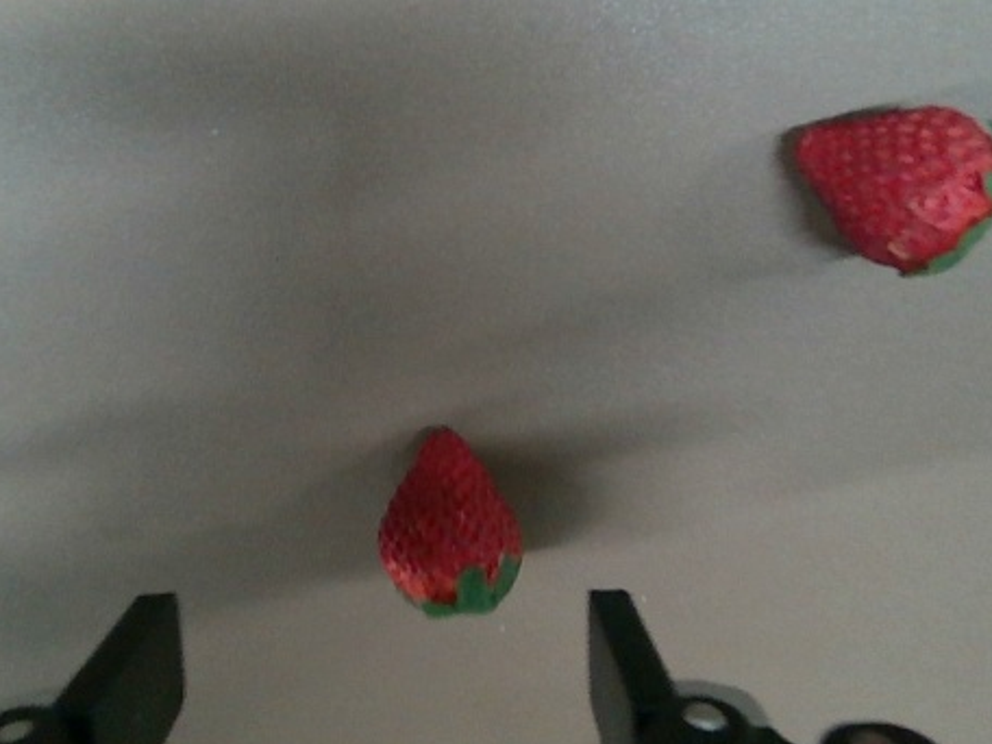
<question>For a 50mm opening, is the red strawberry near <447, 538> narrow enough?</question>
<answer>yep</answer>
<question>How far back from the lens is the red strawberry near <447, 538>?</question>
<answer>18cm</answer>
